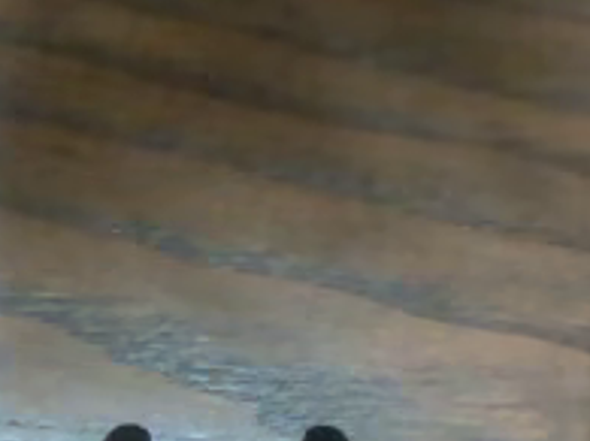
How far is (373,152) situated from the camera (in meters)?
0.15

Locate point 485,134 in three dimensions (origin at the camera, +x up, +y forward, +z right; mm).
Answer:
(13, 151, 28)

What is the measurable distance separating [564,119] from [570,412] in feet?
0.15

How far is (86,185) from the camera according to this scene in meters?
0.14

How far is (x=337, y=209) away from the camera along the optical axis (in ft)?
0.49

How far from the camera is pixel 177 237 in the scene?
5.73 inches

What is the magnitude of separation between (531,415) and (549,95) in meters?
0.05

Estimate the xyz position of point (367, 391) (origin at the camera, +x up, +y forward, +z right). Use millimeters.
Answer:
(-25, 153, 11)

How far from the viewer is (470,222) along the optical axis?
0.499 feet

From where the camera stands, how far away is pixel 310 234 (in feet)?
0.49

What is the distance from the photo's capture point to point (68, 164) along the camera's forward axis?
142mm

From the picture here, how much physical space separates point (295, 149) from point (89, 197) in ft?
0.10

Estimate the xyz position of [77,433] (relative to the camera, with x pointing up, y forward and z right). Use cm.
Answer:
(-3.1, 14.6, -3.2)

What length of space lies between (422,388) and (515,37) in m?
0.06

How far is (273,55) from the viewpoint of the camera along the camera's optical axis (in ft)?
0.47

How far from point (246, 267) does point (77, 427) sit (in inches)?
1.36

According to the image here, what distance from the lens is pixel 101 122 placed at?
142 millimetres

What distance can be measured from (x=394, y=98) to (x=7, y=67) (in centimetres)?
5.7
